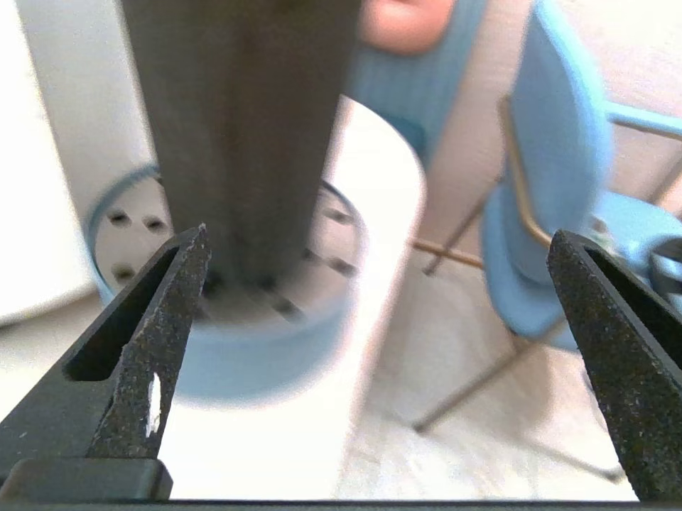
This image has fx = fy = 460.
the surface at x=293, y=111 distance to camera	6.1 inches.
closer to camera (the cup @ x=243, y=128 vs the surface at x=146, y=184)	The cup @ x=243, y=128.
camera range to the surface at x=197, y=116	6.0 inches.
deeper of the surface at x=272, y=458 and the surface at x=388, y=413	The surface at x=388, y=413.
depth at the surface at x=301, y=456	8.2 inches.
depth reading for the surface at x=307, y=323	8.0 inches.
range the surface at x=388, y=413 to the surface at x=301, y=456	34.1 inches.
